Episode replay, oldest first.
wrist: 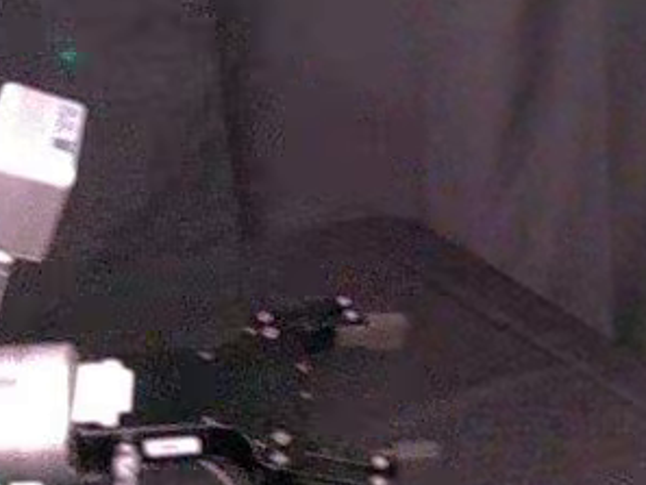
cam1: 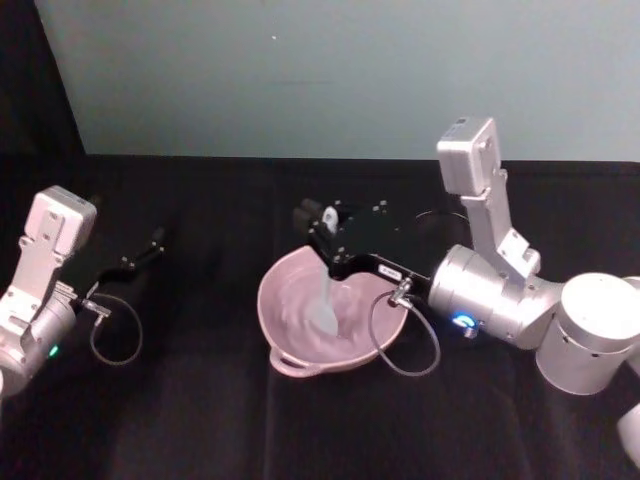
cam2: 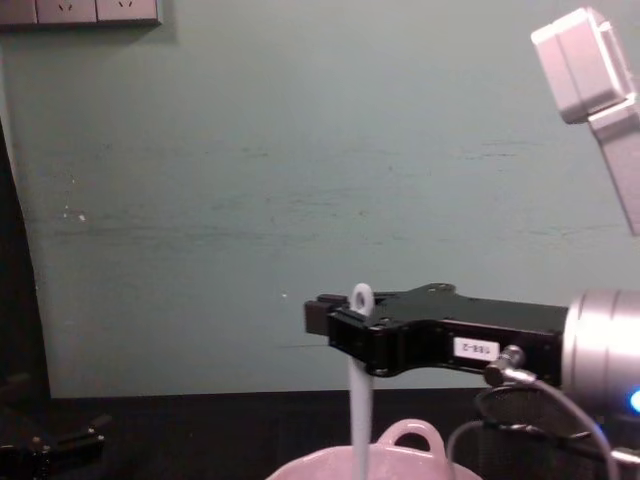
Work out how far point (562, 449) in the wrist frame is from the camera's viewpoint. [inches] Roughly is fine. 21
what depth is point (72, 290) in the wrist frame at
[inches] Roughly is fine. 32
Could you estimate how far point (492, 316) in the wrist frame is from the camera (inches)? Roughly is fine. 27
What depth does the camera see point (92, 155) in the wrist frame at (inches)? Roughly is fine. 31
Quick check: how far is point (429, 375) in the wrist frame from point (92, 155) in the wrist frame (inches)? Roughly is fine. 15
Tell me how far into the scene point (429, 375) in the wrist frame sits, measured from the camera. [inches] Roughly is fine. 24
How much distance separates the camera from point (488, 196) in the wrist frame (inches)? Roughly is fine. 36
